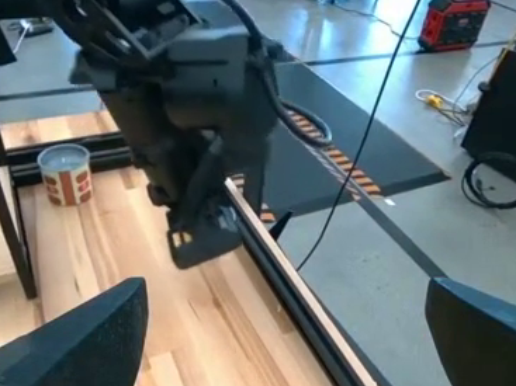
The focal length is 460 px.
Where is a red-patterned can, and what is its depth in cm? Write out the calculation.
Location: (62, 157)
Endpoints: (62, 145), (67, 205)
Size in the image = sqrt((67 - 62)^2 + (205 - 145)^2) = 60 px
True size ≈ 8.3 cm
Distance = focal length * true size / size in the image = 460 * 8.3 / 60 = 63.6 cm
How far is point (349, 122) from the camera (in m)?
2.635
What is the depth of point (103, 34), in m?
0.295
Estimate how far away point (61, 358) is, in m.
0.067
